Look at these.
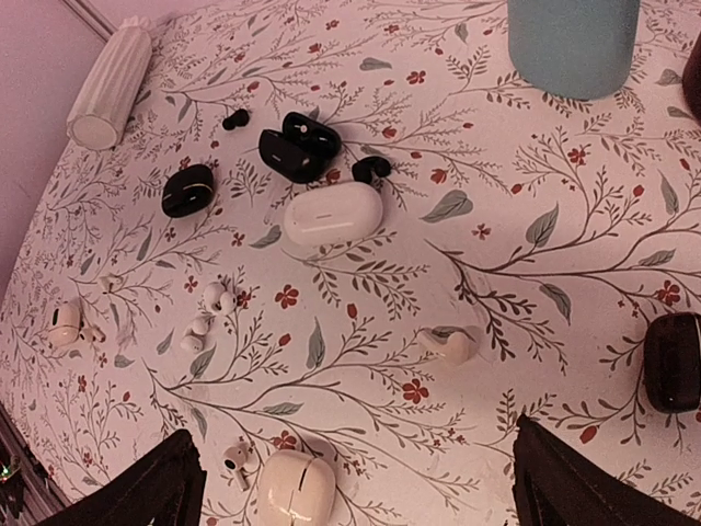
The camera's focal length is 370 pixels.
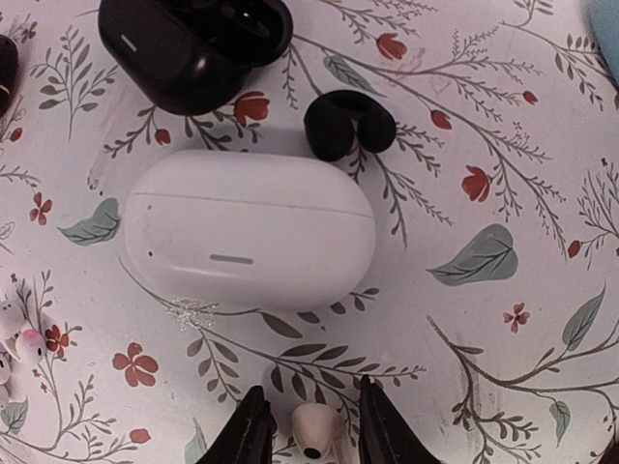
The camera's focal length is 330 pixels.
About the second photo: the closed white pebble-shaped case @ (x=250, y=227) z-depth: 74 millimetres
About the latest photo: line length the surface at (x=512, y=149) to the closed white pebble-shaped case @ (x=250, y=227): 94 millimetres
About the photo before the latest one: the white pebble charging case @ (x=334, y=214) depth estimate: 229 millimetres
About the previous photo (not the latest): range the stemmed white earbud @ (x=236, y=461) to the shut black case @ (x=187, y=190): 214 millimetres
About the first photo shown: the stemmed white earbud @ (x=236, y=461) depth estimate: 205 millimetres
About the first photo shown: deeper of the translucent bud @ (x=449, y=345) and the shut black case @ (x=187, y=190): the shut black case
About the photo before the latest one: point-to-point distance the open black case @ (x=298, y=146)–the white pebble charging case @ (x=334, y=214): 69 millimetres
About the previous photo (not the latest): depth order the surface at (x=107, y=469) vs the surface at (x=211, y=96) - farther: the surface at (x=211, y=96)
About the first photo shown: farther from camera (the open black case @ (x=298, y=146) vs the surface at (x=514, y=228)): the open black case @ (x=298, y=146)
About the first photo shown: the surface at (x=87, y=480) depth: 256 millimetres
